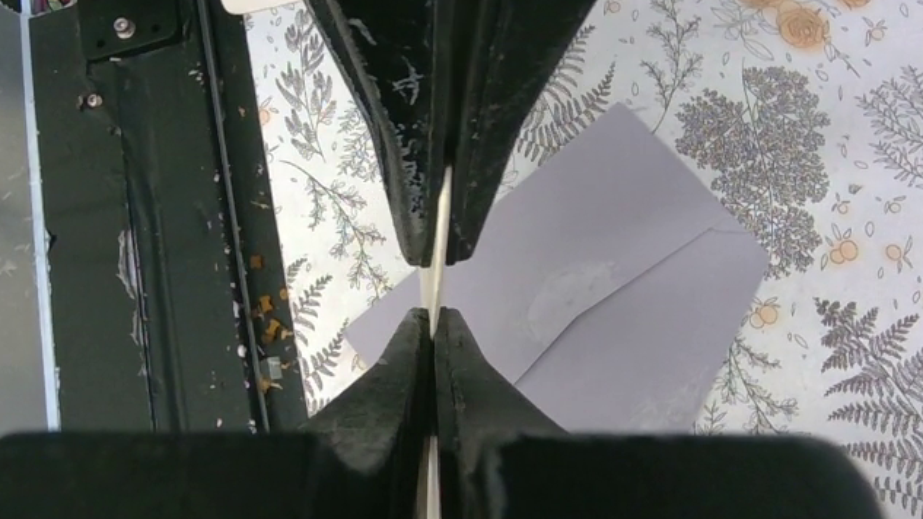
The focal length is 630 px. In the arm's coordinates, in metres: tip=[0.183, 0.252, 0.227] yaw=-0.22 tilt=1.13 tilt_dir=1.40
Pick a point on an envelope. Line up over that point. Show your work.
Envelope: at (601, 289)
Where the gripper would land: (481, 370)
Offset right in the image ≈ 0.070 m
Offset up in the image ≈ 0.045 m
Image right, in the arm's axes = (cos(yaw), sin(yaw)) = (cos(-0.22), sin(-0.22)) = (0.976, -0.218)
Image up, in the arm's axes = (-sin(yaw), cos(yaw)) = (0.218, 0.976)
Move = offset right * image right + offset up * image up = 0.070 * (0.976, -0.218) + 0.045 * (0.218, 0.976) = (0.078, 0.029) m
Target = tip + move = (0.183, 0.252) + (0.078, 0.029) = (0.261, 0.281) m
Length of the move = sqrt(0.078^2 + 0.029^2) = 0.083 m
Already lined up (within 0.02 m)? 0.083 >= 0.02, so no
